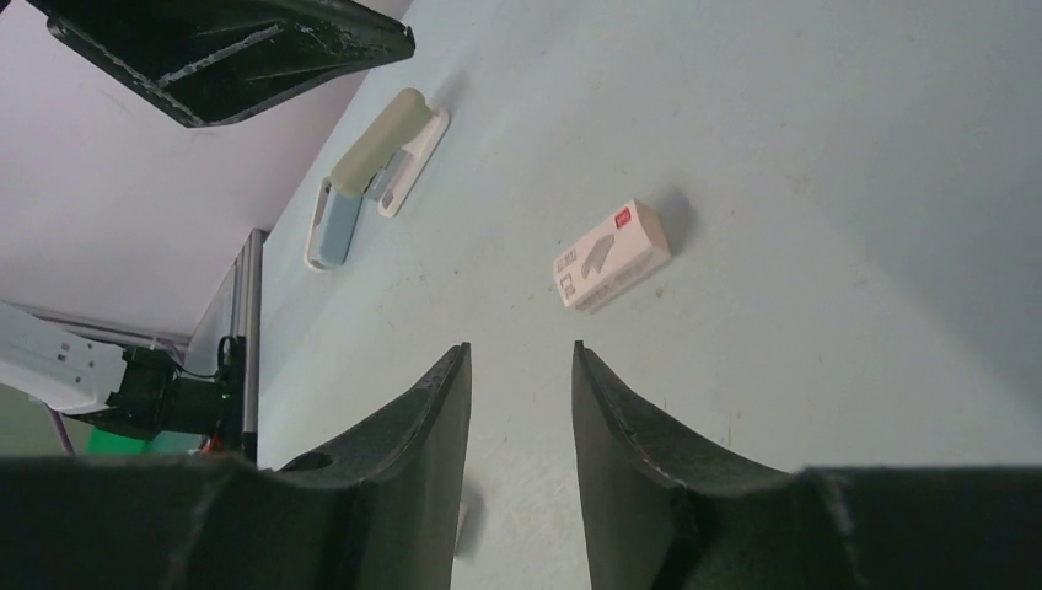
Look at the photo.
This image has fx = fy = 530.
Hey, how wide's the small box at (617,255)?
3.2 cm

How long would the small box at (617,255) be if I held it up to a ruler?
5.6 cm

